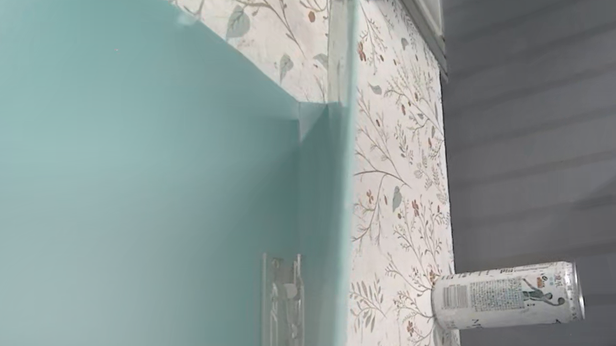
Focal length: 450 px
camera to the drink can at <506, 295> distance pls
45.2 cm from the camera.
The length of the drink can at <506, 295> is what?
Somewhere around 14.5 cm.
